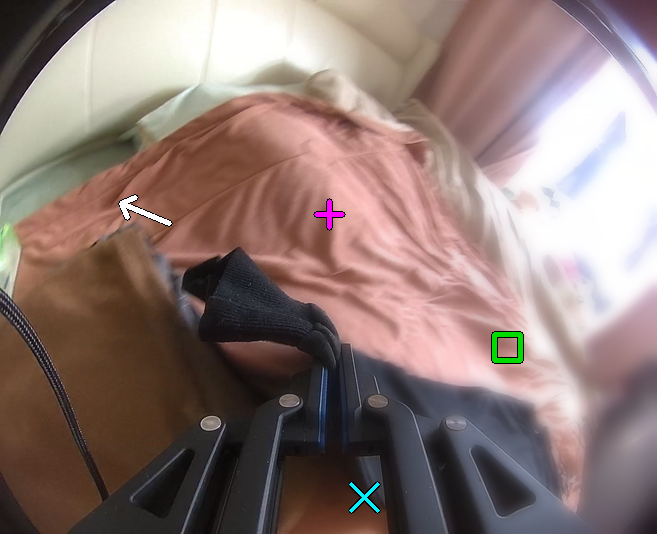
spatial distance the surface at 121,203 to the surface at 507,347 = 31.6 in.
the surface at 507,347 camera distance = 19.5 in.
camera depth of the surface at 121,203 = 9.0 in.
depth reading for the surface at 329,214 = 13.5 in.
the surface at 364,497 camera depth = 7.6 in.
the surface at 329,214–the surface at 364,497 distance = 14.2 in.
